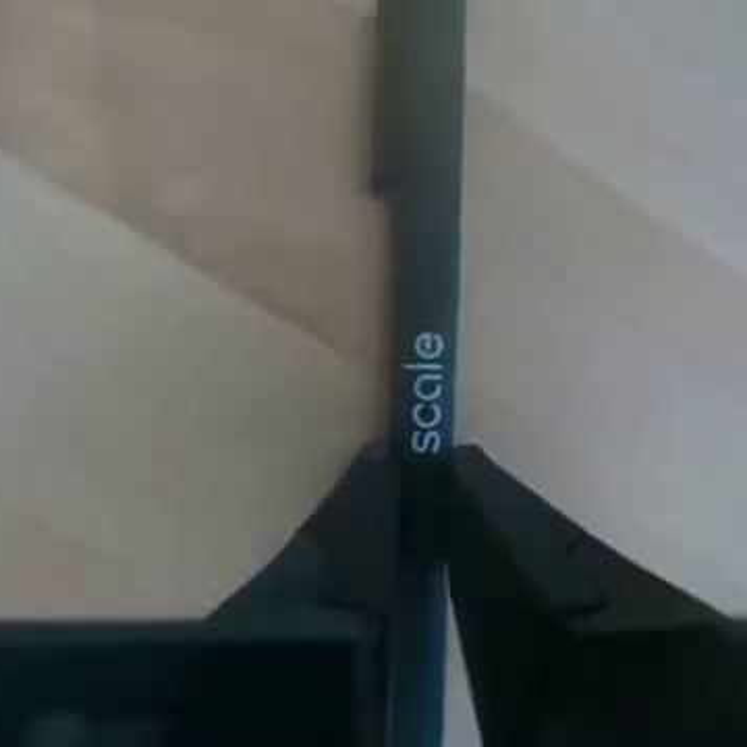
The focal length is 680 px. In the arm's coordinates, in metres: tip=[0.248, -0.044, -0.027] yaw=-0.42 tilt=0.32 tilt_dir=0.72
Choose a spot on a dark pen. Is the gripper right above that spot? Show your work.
Dark pen: pixel (422, 247)
Spot straight below the gripper: (414, 487)
Error right in the picture: about -0.004 m
Error up in the picture: about 0.036 m
Picture right, in the arm's axes = (cos(yaw), sin(yaw)) = (cos(-0.42), sin(-0.42)) = (0.913, -0.408)
Picture up, in the arm's axes = (-sin(yaw), cos(yaw)) = (0.408, 0.913)
Move = error right * picture right + error up * picture up = -0.004 * (0.913, -0.408) + 0.036 * (0.408, 0.913) = (0.011, 0.035) m
New position = tip + move = (0.248, -0.044) + (0.011, 0.035) = (0.259, -0.009) m
Distance to move = sqrt(0.011^2 + 0.035^2) = 0.037 m
Lined up (within 0.02 m)? 0.037 >= 0.02, so no
